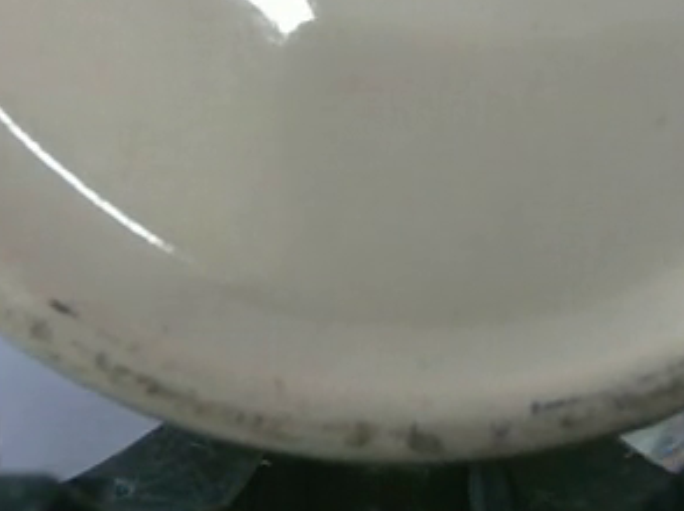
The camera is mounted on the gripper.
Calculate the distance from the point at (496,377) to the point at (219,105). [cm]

~3 centimeters.

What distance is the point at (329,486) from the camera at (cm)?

~8 centimeters.

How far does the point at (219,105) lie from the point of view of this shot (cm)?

~8 centimeters.

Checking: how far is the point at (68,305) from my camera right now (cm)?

~7 centimeters.

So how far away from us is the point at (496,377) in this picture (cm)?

~7 centimeters.

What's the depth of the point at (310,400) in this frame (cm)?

~7 centimeters.

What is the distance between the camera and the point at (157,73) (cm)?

~8 centimeters.

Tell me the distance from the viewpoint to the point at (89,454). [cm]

~75 centimeters.

